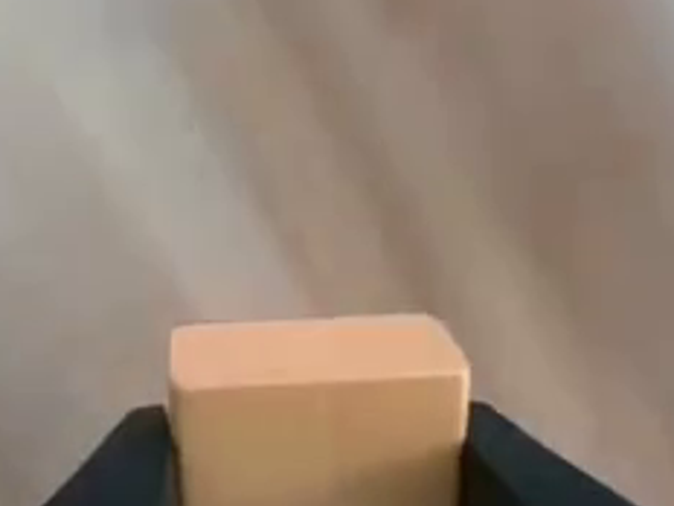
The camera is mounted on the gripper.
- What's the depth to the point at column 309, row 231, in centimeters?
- Approximately 14.2 centimeters.
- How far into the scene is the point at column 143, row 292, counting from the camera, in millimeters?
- Approximately 141 millimeters.
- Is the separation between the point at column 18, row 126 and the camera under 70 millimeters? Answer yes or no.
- No.
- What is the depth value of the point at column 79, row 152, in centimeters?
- Approximately 13.6 centimeters.
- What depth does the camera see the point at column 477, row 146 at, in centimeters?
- Approximately 14.3 centimeters.
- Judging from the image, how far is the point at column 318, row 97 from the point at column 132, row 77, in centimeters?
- Approximately 2.7 centimeters.
